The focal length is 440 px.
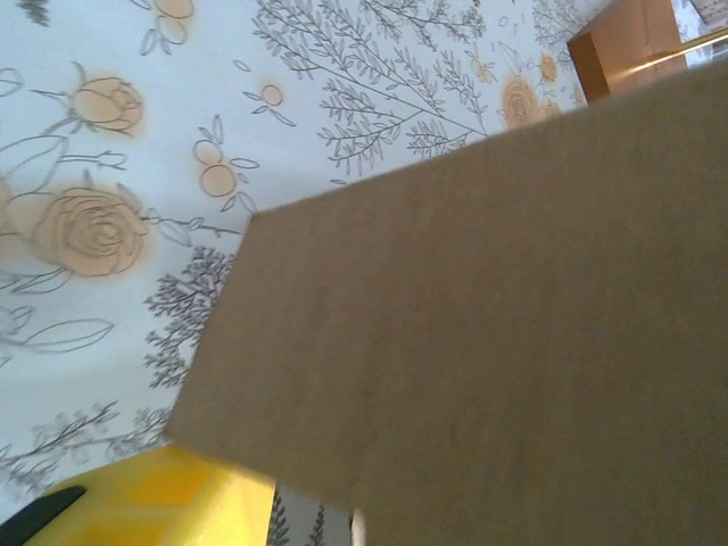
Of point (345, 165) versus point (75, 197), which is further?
point (345, 165)

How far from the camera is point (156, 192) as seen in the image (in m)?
0.14

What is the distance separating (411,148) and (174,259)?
125 mm

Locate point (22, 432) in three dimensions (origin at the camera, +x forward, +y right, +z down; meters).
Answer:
(0.117, -0.092, 0.043)

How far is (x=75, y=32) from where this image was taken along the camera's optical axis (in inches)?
5.14

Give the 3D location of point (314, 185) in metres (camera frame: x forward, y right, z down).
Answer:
(0.181, -0.022, -0.036)

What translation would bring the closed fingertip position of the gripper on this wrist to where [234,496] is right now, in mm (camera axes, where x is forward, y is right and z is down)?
(-28, -22, -1)

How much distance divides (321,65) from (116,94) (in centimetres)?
8.3

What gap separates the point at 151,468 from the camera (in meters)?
0.07

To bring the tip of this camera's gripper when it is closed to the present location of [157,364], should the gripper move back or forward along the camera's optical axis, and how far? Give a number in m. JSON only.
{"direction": "forward", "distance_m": 0.046}

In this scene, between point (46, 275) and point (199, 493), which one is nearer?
point (199, 493)

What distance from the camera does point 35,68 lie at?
12.4 centimetres

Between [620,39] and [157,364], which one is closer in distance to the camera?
[157,364]

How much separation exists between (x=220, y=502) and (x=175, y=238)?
0.10 metres

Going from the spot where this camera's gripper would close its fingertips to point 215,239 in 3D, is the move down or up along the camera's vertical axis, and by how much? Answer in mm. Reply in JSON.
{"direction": "up", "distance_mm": 46}

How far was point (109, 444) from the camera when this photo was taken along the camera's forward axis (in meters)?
0.13

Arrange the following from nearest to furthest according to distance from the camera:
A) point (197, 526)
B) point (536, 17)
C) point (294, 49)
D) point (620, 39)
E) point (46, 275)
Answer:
1. point (197, 526)
2. point (46, 275)
3. point (294, 49)
4. point (536, 17)
5. point (620, 39)

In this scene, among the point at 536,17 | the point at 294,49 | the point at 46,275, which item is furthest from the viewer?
the point at 536,17

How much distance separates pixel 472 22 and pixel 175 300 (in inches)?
9.01

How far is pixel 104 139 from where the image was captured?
13.4cm

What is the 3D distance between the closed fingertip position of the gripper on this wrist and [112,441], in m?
0.09

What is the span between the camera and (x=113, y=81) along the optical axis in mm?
136

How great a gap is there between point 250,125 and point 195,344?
8.2 centimetres

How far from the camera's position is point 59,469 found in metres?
0.12

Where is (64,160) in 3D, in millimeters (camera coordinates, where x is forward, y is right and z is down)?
(127, -88, -33)

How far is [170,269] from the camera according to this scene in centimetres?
14.4

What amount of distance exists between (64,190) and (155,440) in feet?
0.26
